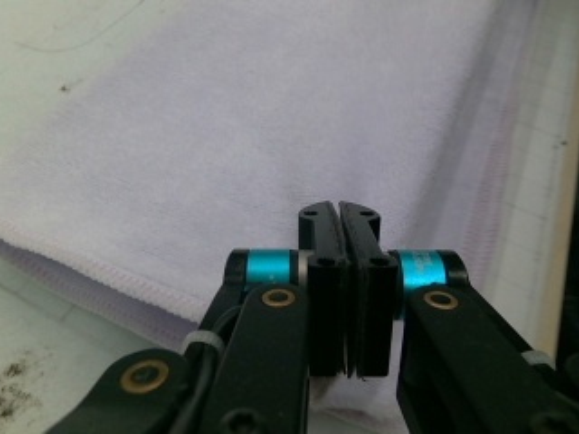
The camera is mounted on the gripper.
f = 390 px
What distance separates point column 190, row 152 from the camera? approximately 18.1 centimeters
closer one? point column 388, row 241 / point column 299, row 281 point column 299, row 281
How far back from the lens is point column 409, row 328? approximately 7.2 centimeters
